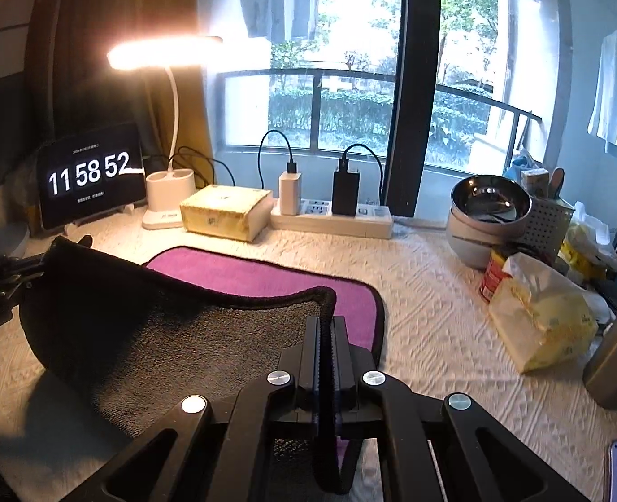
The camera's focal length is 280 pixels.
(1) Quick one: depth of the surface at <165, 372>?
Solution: About 16cm.
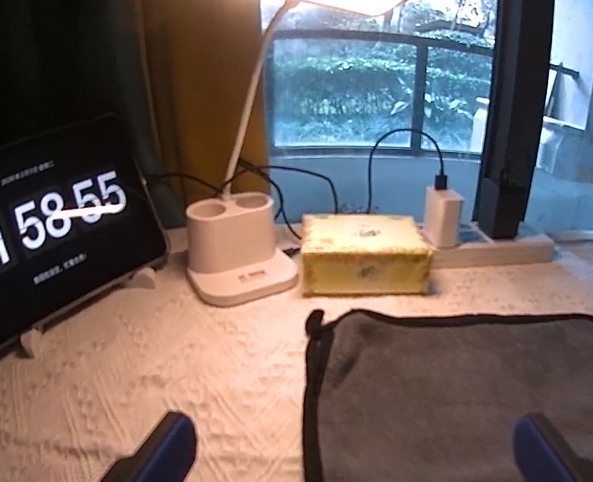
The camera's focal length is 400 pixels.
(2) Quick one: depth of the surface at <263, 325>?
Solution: About 34cm.
